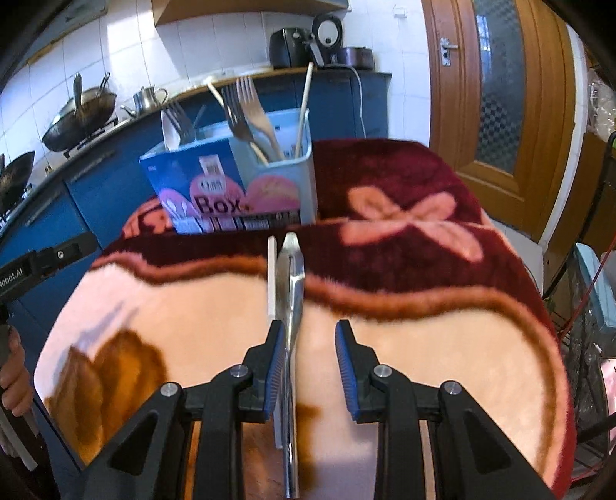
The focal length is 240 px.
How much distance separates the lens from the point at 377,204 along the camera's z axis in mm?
271

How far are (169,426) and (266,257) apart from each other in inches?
6.70

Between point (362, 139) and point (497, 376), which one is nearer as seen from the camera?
point (497, 376)

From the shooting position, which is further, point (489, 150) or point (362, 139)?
point (489, 150)

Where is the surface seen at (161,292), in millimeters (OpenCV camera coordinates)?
(-144, 24, 197)

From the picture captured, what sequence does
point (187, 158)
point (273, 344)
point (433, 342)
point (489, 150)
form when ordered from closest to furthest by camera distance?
point (273, 344), point (433, 342), point (187, 158), point (489, 150)

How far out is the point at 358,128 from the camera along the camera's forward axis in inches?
42.95

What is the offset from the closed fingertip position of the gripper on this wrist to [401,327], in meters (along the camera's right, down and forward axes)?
(0.059, 0.003, 0.014)

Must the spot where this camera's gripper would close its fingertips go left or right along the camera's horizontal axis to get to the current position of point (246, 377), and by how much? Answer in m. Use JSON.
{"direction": "left", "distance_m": 0.022}

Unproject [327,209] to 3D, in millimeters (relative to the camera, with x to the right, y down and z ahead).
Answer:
(22, -70, 282)

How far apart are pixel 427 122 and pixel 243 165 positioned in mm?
1407

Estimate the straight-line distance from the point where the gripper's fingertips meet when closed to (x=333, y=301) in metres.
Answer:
0.04

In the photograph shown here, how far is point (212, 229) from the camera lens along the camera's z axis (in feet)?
0.84

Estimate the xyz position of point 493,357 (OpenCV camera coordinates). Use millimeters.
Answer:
(121, 59, 111)

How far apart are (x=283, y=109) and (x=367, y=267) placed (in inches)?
32.42

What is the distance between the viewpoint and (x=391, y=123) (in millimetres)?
1250

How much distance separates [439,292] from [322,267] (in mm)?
95

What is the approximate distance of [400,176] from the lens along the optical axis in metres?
0.30

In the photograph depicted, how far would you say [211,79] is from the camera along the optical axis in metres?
0.71

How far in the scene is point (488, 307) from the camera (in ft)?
0.45

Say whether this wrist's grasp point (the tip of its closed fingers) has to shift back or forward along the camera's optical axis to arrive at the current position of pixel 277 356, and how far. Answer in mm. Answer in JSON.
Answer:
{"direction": "back", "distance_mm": 40}

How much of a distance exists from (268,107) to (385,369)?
884 mm

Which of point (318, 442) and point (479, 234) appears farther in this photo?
point (479, 234)

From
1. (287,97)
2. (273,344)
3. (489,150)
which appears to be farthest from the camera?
(489,150)

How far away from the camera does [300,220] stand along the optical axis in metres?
0.24

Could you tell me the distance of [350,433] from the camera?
10.0cm

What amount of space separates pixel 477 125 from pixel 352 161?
1.14 m
